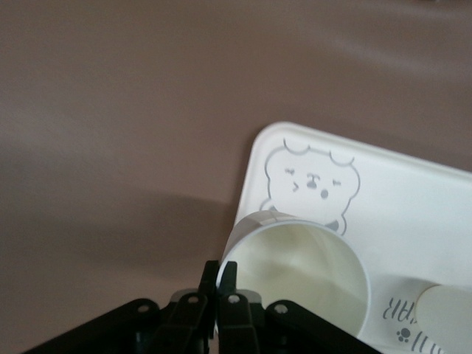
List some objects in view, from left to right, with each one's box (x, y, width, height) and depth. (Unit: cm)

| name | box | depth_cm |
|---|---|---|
| white tray | [236, 122, 236, 232] | 30.4 |
| white round object | [416, 285, 56, 69] | 27.4 |

